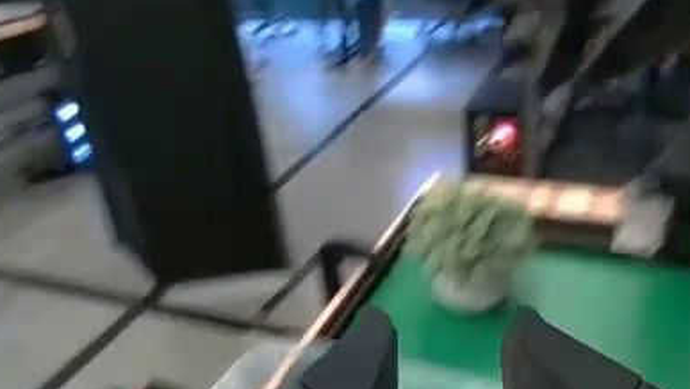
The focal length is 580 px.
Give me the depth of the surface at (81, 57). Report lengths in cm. 182 cm
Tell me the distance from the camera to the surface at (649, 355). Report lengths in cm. 57 cm
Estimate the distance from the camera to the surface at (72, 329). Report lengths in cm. 216 cm
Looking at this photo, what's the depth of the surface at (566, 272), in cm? 72 cm
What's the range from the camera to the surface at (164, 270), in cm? 225 cm
